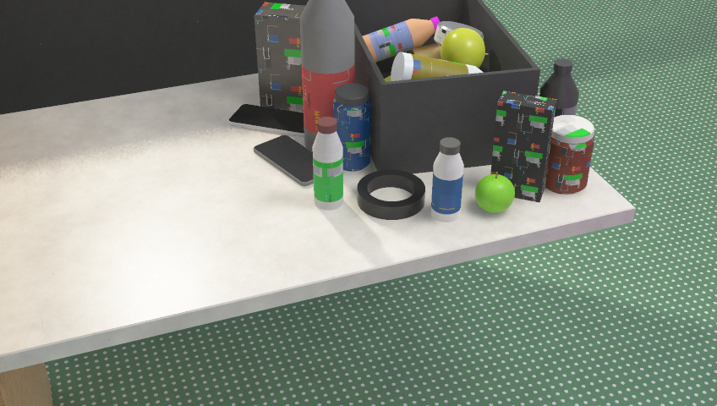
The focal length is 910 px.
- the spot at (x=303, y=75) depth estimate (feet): 4.9
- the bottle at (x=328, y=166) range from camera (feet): 4.5
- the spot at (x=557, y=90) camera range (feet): 4.9
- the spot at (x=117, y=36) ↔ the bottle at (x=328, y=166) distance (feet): 2.4
